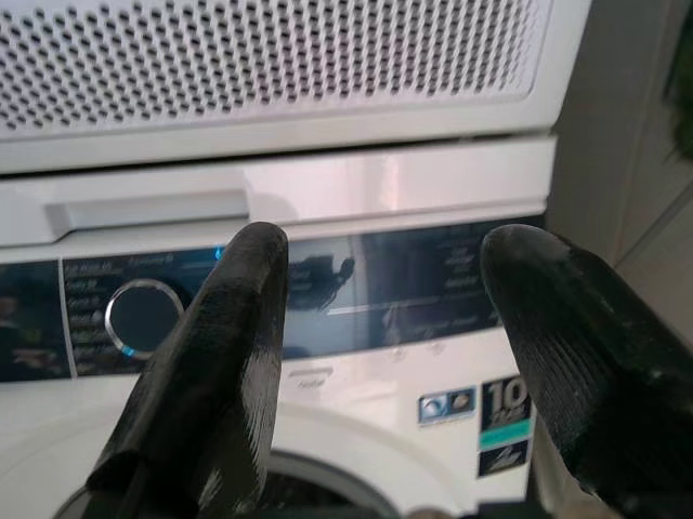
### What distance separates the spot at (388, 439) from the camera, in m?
0.355 m

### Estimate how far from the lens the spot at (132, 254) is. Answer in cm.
30.6 cm

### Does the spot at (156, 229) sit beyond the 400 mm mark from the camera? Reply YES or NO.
NO

